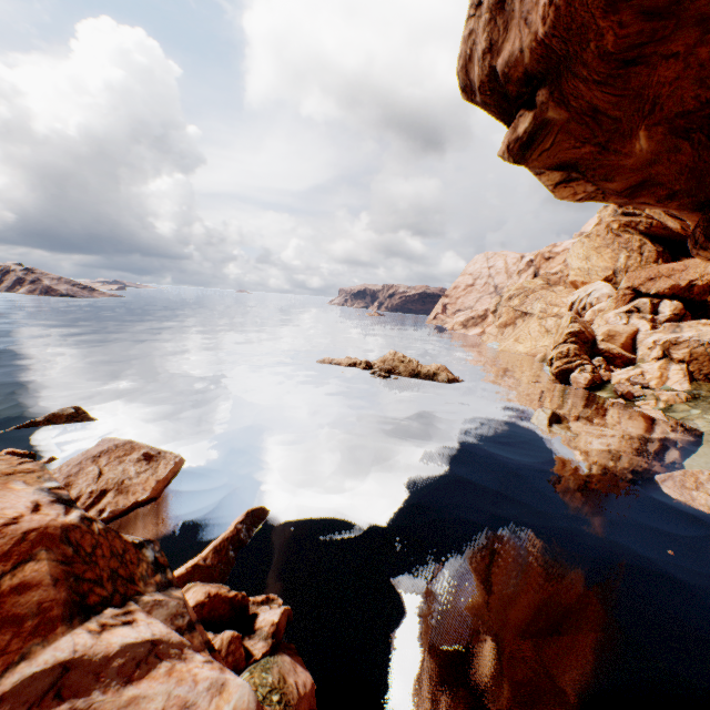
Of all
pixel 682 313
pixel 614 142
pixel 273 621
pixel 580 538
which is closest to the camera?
pixel 273 621

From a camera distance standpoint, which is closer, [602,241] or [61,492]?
[61,492]

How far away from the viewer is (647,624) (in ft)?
34.5

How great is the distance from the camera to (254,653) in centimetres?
808

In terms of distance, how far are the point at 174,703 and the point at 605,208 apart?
272 feet

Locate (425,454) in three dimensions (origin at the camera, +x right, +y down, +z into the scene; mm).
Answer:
(4142, 5838, 20875)

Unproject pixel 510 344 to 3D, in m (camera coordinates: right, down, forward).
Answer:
(30.21, -2.04, 68.81)

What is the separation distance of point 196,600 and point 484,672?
730 cm

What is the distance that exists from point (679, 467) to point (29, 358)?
5492cm

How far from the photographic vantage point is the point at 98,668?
3.14 metres

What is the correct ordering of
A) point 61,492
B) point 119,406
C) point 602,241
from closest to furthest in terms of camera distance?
point 61,492 < point 119,406 < point 602,241

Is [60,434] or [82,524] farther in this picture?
[60,434]

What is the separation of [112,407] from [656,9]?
33.7 m

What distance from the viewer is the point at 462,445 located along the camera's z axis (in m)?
22.5

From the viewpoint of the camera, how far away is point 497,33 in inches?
758

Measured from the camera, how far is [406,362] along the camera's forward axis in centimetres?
4062

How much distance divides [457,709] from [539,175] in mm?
28166

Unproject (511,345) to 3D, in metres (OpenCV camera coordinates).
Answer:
(30.35, -1.82, 68.62)

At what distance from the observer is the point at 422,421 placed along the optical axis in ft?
86.5

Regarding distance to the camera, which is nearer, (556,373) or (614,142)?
(614,142)

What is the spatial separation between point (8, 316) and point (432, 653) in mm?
86424

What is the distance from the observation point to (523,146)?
2036cm

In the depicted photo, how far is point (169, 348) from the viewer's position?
46344mm
